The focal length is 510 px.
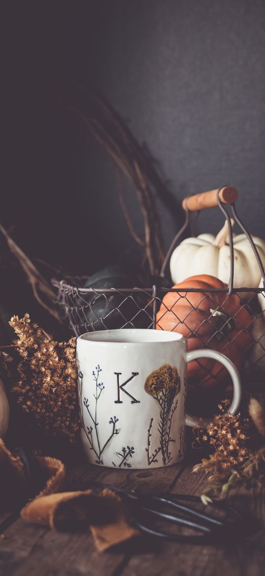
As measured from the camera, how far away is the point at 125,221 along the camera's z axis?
1228 mm

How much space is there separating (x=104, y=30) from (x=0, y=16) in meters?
0.24

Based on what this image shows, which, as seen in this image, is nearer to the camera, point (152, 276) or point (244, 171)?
point (152, 276)

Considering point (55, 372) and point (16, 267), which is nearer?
point (55, 372)

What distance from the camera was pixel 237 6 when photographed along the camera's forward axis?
110 cm

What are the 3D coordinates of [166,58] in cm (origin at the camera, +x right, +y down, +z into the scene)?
(8, -53, 118)

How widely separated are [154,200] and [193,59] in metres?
0.33

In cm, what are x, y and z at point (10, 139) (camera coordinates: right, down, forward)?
(-28, -34, 117)

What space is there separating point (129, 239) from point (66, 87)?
38cm

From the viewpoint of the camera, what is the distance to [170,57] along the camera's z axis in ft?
3.86

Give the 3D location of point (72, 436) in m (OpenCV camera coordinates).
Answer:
(-0.07, 0.17, 0.60)

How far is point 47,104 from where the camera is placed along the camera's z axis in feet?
3.94

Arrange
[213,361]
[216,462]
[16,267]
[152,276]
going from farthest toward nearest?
[16,267], [152,276], [213,361], [216,462]

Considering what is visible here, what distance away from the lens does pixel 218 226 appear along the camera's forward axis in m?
1.15

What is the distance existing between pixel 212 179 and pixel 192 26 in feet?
1.13

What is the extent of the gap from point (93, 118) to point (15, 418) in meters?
0.79

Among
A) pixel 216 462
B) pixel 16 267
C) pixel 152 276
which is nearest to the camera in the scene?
pixel 216 462

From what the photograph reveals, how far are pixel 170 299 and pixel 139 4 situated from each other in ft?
2.65

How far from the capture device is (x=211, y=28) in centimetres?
113

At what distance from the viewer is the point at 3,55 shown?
3.76ft

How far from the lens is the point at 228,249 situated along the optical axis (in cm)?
88

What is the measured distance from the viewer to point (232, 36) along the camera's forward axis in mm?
1116
